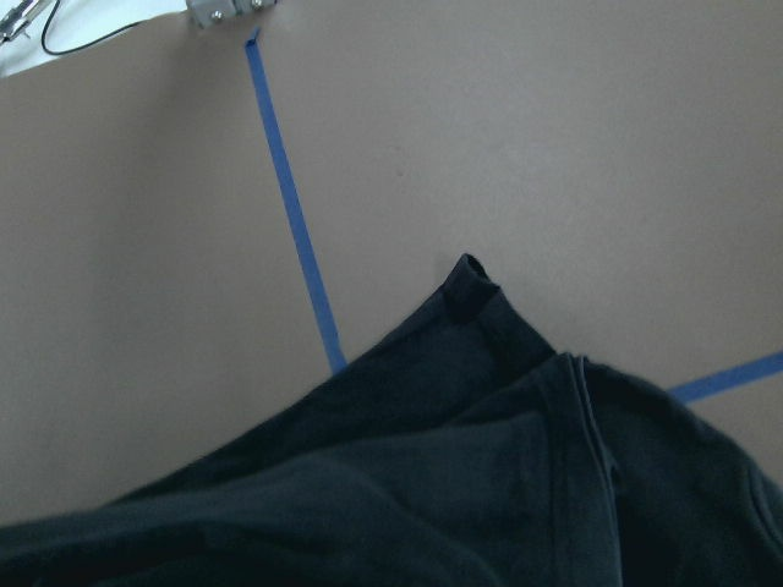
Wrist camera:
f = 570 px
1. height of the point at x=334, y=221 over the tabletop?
Its height is 0 mm.
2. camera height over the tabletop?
The camera is at 309 mm.
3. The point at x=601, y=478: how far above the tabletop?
It's 19 mm up.
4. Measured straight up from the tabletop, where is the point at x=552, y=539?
It's 15 mm up.
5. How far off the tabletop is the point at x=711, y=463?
Its height is 17 mm.
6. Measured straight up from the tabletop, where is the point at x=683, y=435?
It's 16 mm up.
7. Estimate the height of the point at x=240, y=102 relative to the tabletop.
Its height is 0 mm.
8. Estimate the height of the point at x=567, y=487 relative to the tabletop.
It's 16 mm up.
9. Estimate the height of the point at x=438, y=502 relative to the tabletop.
Its height is 17 mm.
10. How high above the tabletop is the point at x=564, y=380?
Its height is 20 mm.
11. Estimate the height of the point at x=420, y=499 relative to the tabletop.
It's 18 mm up.
